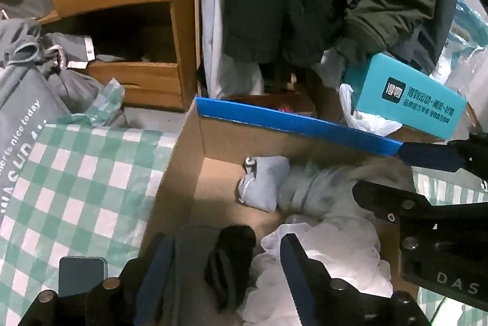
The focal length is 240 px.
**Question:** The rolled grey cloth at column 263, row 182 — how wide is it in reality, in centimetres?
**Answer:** approx. 4.3 cm

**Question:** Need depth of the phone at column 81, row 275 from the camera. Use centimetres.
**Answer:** approx. 24.9 cm

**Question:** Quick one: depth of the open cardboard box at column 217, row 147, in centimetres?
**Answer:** approx. 28.4 cm

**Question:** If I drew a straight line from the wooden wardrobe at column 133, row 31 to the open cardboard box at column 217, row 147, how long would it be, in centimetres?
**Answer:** approx. 86.9 cm

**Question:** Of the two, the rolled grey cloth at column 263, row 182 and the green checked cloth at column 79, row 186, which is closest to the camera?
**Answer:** the rolled grey cloth

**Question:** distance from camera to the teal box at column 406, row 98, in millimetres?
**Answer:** approx. 379 mm

